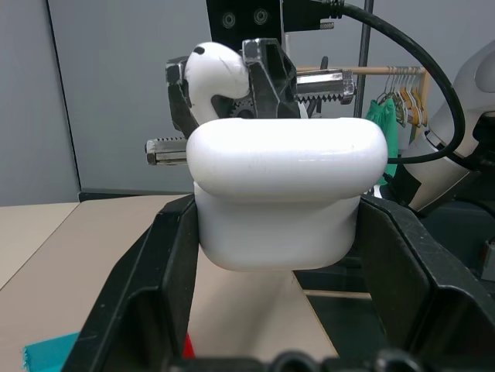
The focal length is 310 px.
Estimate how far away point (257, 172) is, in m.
0.073
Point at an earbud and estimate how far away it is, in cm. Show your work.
Location: (215, 69)
Edge pixels: (188, 86), (247, 75)
Apparent size = sqrt((247 - 188)**2 + (86 - 75)**2) = 60 px
Physical size ~ 1.9 cm
Depth = focal length * physical size / apparent size = 310 * 1.9 / 60 = 9.8 cm
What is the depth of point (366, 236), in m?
0.088
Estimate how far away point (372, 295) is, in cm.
8.3
